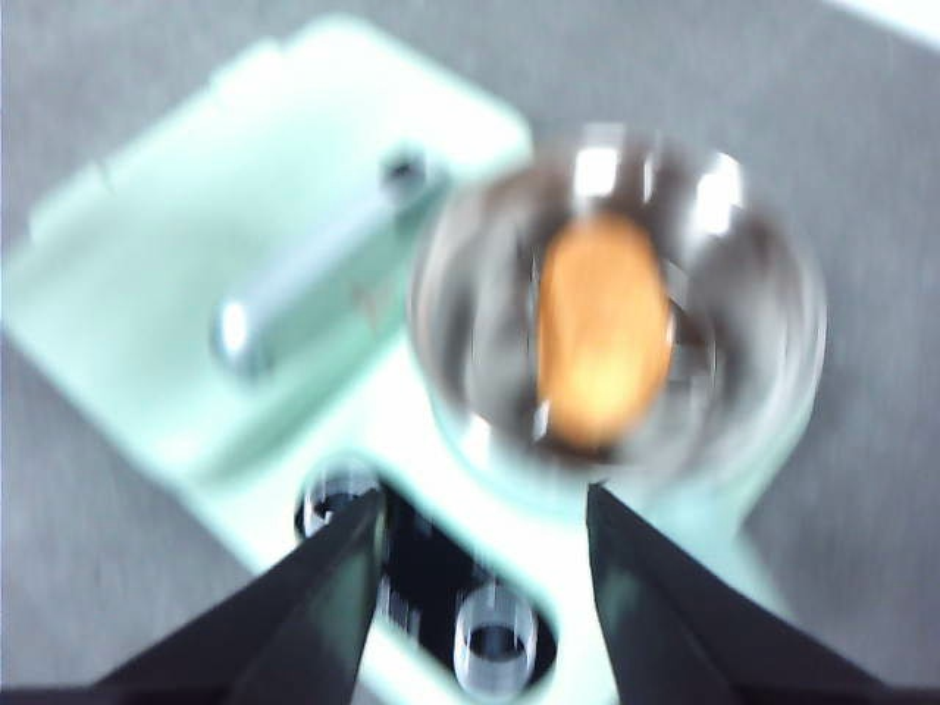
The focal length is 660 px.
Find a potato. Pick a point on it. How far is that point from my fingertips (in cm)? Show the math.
Where the fingertips would meet: pixel (487, 509), depth ≈ 12.3 cm
Potato: pixel (599, 328), depth ≈ 25.0 cm
Forward = object depth - fingertip depth = 25.0 - 12.3 = 12.7 cm
Right of the fingertips ≈ 4.4 cm
Down from the fingertips ≈ -3.8 cm
Total distance = sqrt(forward^2 + right^2 + down^2) = sqrt(12.7^2 + 4.4^2 + (-3.8)^2) = 14.0 cm
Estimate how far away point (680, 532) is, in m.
0.25
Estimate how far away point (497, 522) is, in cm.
30.1
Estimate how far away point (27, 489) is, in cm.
36.9
